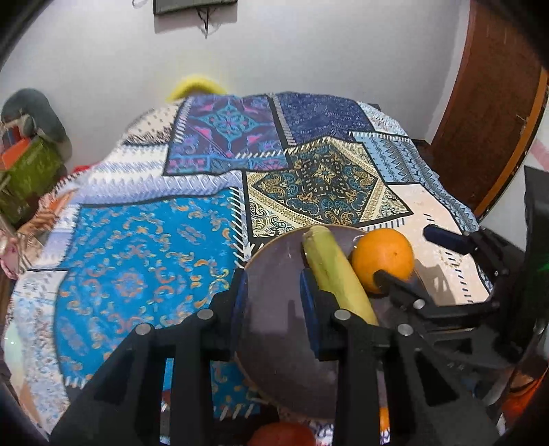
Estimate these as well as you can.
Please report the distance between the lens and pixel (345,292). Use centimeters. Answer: Pixel (345,292) sits about 14.9 centimeters away.
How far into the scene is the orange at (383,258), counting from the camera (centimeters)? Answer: It's roughly 16.6 centimeters from the lens.
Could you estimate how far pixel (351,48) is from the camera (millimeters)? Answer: That's 901 millimeters.
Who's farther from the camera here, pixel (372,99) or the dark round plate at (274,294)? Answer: That would be pixel (372,99).
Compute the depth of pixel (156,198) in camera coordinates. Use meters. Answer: Pixel (156,198) sits about 0.256 meters away.
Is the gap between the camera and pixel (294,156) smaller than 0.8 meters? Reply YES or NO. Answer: YES
